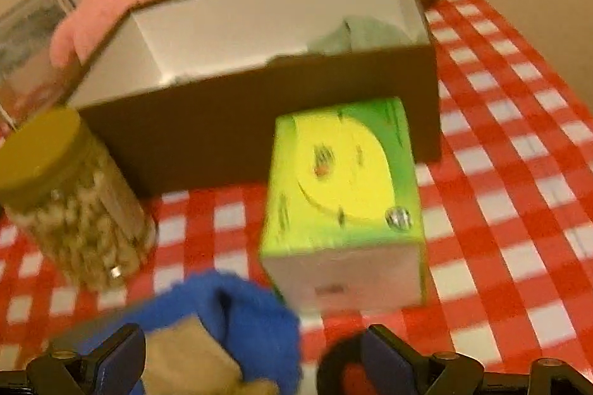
[request] How wide do my fingers need to spread to hold the green tissue box at <344, 200>? [cm]
[reply] 9.3 centimetres
[request] In the real world, how long is the green tissue box at <344, 200>? [cm]
[reply] 14.5 centimetres
[request] What is the depth value of the blue soft toy? [cm]
[reply] 32.6 centimetres
[request] Camera-to-brown box at <255, 124> range? [cm]
[reply] 37.6 centimetres
